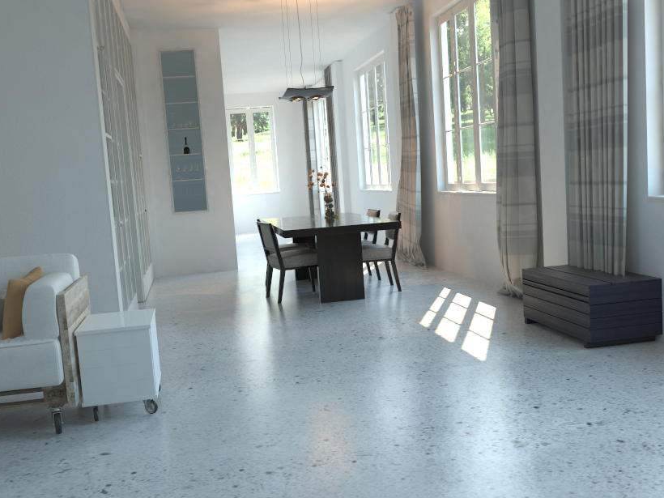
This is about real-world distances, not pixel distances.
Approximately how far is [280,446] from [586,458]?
1.29 meters

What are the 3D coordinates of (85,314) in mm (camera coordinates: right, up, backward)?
(-1415, -376, -4090)

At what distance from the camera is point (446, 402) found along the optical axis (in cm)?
367

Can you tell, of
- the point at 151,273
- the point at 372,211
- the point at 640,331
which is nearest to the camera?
the point at 640,331

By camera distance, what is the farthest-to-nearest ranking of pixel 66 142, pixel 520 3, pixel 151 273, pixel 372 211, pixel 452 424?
pixel 151 273, pixel 372 211, pixel 520 3, pixel 66 142, pixel 452 424

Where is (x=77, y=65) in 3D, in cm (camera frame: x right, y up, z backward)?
(-176, 127, -495)

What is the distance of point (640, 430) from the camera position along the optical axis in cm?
314

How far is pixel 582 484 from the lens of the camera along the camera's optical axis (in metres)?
2.65

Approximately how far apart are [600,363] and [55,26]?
4149 mm

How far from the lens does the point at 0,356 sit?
340cm

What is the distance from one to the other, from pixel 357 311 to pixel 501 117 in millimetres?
2076

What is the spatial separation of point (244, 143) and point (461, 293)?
36.4ft

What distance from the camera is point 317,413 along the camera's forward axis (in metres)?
3.63

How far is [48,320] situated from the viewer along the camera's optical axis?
3474mm

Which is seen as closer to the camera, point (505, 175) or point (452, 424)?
point (452, 424)

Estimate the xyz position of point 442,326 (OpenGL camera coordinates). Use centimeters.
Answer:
(83, -59, -544)

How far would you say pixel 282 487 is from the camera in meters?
2.78

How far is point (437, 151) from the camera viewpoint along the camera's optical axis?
845 cm

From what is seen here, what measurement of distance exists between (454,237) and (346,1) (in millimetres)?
3092

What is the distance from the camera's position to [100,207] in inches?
199

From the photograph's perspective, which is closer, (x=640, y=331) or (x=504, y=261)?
(x=640, y=331)

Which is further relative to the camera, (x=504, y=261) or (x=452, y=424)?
(x=504, y=261)

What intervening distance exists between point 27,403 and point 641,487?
9.26 ft
